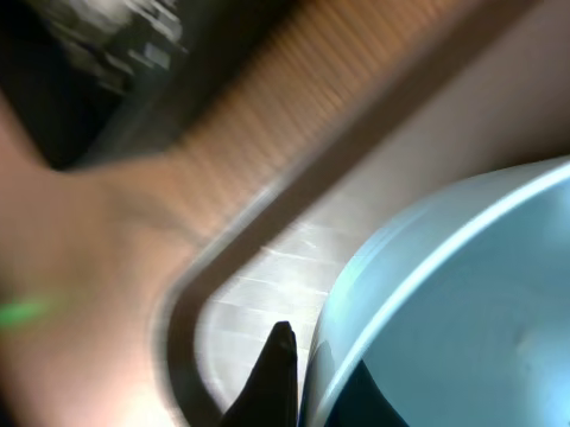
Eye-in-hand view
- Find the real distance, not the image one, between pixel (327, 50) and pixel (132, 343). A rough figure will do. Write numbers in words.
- Seventeen centimetres.
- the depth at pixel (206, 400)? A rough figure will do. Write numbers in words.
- Eighteen centimetres.
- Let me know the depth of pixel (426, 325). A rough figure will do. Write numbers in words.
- Twelve centimetres.
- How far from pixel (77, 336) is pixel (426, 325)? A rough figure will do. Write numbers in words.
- Nineteen centimetres.
